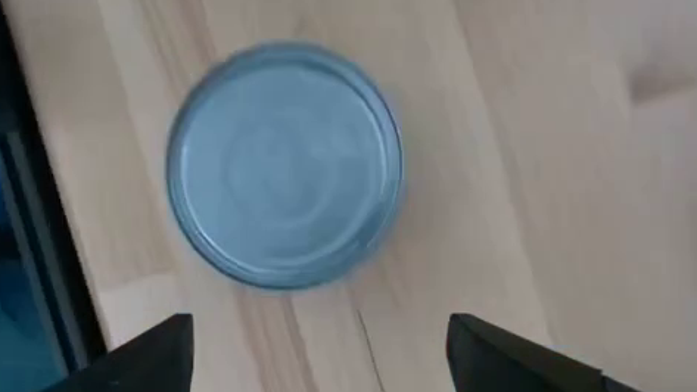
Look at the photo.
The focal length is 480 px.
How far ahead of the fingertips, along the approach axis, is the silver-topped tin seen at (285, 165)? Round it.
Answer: Close to 8 cm.
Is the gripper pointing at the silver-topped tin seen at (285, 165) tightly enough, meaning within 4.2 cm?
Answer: yes
